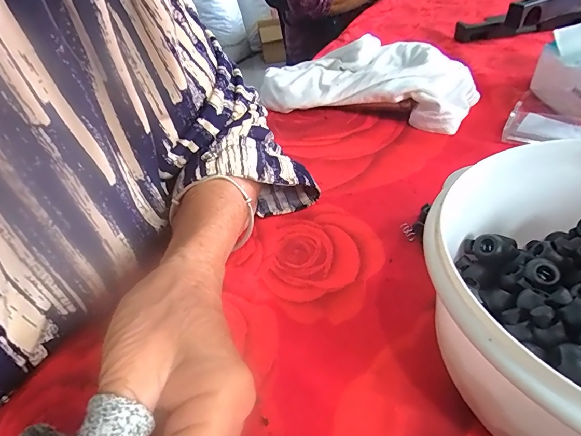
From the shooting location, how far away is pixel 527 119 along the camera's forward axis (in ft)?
1.139

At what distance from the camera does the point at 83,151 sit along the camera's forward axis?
19.7 cm

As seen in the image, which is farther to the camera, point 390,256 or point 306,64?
point 306,64

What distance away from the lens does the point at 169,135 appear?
250 millimetres

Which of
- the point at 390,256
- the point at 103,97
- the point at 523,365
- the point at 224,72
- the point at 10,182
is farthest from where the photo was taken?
the point at 224,72

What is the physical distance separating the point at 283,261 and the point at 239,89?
0.463ft

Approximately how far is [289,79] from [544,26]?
38.9cm

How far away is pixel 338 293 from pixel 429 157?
0.174 m

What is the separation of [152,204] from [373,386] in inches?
7.29

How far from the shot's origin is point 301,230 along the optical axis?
28.0cm

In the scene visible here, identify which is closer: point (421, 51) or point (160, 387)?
point (160, 387)

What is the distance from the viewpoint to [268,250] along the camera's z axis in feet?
0.875

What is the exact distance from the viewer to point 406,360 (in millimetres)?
193

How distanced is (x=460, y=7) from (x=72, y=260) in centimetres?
75.1

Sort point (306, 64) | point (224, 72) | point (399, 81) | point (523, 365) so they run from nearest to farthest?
point (523, 365) → point (224, 72) → point (399, 81) → point (306, 64)

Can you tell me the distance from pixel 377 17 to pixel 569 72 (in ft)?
1.551

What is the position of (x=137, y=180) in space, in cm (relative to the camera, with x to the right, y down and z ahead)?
(-10.3, -2.5, 24.7)

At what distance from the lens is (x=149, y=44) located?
212mm

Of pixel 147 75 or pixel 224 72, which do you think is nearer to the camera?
pixel 147 75

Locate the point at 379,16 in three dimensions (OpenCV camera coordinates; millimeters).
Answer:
(176, -397, 726)

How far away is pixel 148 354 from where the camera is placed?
13.9 centimetres

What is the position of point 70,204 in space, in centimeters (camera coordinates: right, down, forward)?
(-11.8, -0.7, 19.8)

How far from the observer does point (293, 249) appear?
265 mm
